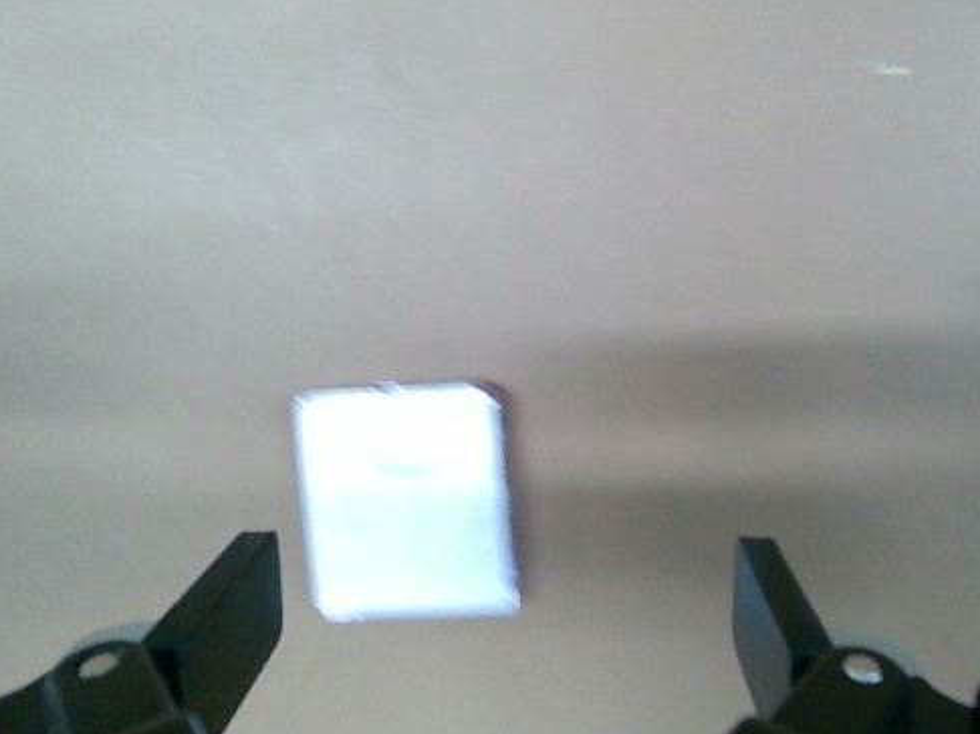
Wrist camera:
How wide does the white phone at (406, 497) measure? 3.1 inches, roughly.
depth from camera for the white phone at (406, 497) Roughly 11.8 inches.
